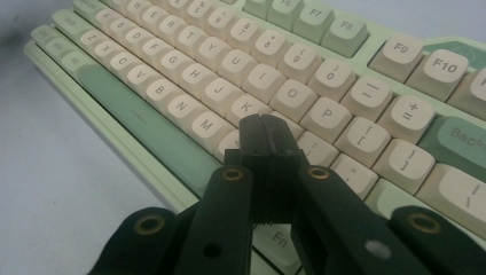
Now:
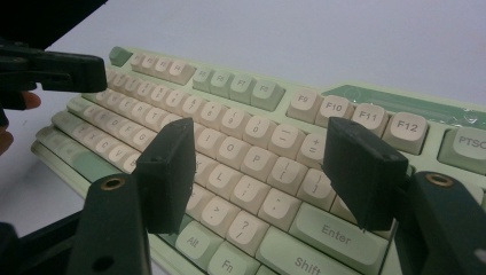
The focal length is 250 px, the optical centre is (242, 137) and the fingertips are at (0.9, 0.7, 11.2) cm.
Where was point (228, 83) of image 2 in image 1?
[297, 10]
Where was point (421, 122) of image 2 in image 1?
out of view
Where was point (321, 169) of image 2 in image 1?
[416, 142]
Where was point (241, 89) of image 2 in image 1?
[314, 22]
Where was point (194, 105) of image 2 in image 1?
[246, 31]
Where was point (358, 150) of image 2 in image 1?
out of view
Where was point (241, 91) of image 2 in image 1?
[314, 23]
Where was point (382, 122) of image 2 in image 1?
out of view
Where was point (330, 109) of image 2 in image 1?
[439, 68]
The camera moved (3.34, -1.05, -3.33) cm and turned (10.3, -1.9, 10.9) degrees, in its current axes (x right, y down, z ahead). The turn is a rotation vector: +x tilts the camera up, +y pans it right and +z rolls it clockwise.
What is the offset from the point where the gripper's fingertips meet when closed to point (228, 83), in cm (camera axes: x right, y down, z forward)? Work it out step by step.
Match in image 1: (297, 10)
Lens distortion: small
Corrected for the turn = (297, 10) rotated by (-10.3, 1.9, -10.9) degrees = (282, 53)
Parallax in x = 282 − 228 = 54 px
Pixels from centre = 282 − 242 = 40 px
Depth = (focal length × move right − pixels from centre × move ahead) ÷ parallax = (250 × 3.34 − 40 × (-3.33)) ÷ 54 = (835 − (-133.2)) ÷ 54 = 968.2 ÷ 54 = 17.9 cm
Right of the camera = (x − centre x) × depth ÷ focal length = (228 − 242) × 17.9 ÷ 250 = -1.0 cm
Down from the camera = (y − centre y) × depth ÷ focal length = (83 − 137) × 17.9 ÷ 250 = -3.9 cm
Offset = (right, down, depth) − fingertips = (-1.0, -3.9, 17.9) − (0.9, 0.7, 11.2) = (-1.9, -4.6, 6.7) cm
Between the fingers? no
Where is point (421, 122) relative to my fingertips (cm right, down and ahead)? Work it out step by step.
Match in image 1: out of view, so can't triangulate
Depth by eye ≈ 12.2 cm
Right of the camera = (x − centre x) × depth ÷ focal length = (421 − 242) × 12.2 ÷ 250 = 8.7 cm
Down from the camera = (y − centre y) × depth ÷ focal length = (122 − 137) × 12.2 ÷ 250 = -0.7 cm
Offset = (right, down, depth) − fingertips = (8.7, -0.7, 12.2) − (0.9, 0.7, 11.2) = (7.8, -1.4, 1.0) cm
Between the fingers? no
